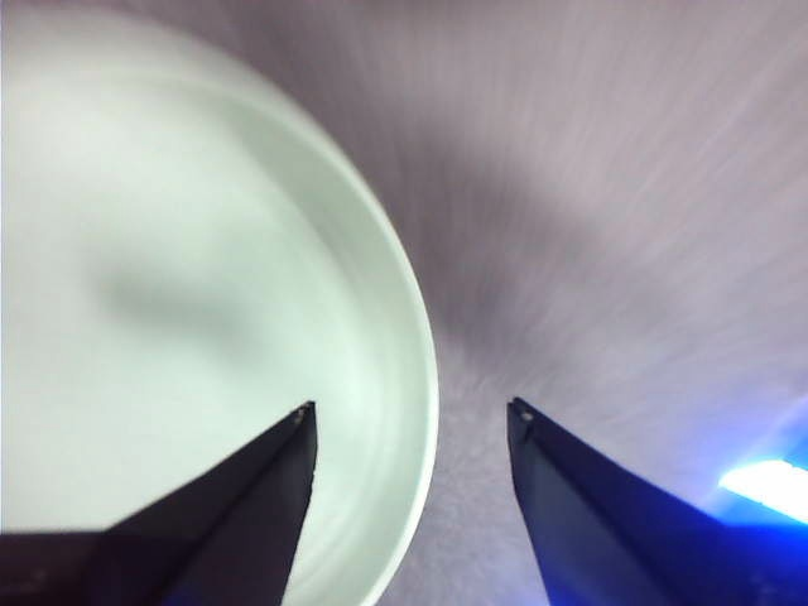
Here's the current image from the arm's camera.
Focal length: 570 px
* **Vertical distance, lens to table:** 17.8 centimetres.
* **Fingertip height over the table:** 4.9 centimetres.
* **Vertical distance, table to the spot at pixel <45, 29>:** 2.3 centimetres.
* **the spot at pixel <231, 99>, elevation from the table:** 2.2 centimetres.
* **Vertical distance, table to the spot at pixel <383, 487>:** 1.5 centimetres.
